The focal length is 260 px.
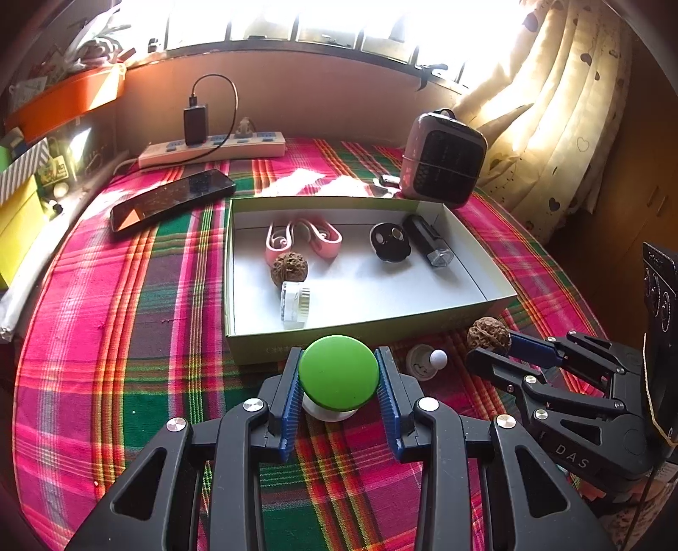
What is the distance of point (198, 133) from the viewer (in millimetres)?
323

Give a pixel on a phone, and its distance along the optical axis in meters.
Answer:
(172, 204), 0.236 meters

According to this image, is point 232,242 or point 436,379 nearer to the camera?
point 436,379

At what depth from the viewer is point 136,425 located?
10.9 cm

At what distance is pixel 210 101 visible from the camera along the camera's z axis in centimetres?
38.9

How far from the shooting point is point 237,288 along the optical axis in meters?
0.19

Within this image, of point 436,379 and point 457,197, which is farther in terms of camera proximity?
point 457,197

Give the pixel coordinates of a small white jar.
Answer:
(295, 303)

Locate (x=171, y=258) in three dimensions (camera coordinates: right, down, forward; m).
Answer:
(-0.152, -0.027, 0.201)

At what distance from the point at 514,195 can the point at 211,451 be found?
2.887 ft

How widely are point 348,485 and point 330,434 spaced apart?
0.111ft

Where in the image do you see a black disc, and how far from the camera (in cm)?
[391,243], 24.2 cm

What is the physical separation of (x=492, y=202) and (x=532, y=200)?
377 mm

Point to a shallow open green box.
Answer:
(360, 335)

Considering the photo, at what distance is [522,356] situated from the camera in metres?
0.15

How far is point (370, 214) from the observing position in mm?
271

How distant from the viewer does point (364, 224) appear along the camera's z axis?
0.28 metres

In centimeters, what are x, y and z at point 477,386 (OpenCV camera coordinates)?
(10.9, 7.7, 17.4)

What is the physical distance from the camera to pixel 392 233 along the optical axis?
244 millimetres

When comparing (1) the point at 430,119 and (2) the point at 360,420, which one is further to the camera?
(1) the point at 430,119

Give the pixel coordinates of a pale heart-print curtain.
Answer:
(564, 127)

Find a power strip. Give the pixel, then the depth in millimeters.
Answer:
[237,149], 350 millimeters

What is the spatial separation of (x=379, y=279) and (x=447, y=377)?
0.336 ft
